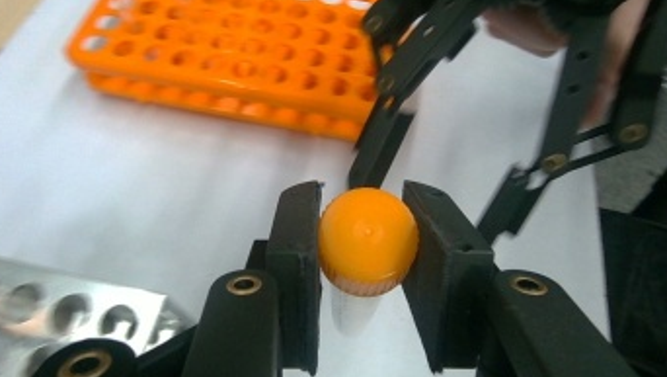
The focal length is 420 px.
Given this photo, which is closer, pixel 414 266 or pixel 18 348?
pixel 414 266

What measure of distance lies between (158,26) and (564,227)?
33.0 cm

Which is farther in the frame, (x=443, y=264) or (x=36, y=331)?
(x=36, y=331)

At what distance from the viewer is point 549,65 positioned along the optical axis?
376 mm

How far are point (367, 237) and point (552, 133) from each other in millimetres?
86

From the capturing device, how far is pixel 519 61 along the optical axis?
0.376 metres

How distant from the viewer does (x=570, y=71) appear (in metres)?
0.133

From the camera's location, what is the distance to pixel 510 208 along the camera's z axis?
0.480ft

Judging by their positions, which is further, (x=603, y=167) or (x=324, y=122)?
(x=603, y=167)

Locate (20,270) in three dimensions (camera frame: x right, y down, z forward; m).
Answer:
(-0.149, 0.039, 0.196)

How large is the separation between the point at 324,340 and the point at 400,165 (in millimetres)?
139

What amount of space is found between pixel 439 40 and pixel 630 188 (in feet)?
4.090

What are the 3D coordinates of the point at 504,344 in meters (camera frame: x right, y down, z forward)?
(0.026, 0.024, 0.065)

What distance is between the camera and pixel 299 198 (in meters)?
0.099

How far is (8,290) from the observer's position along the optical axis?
0.626 ft

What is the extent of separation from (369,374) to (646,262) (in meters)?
0.320

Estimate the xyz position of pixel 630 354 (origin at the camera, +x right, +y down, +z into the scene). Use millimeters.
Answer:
(260, 145, 373)

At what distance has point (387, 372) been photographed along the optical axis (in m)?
0.253

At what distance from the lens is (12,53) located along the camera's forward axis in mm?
354

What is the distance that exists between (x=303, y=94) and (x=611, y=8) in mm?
192

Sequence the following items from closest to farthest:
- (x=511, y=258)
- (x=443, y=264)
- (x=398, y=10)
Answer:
(x=443, y=264) → (x=398, y=10) → (x=511, y=258)

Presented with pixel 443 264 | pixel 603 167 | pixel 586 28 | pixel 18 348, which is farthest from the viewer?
pixel 603 167

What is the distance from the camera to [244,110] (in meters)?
0.314
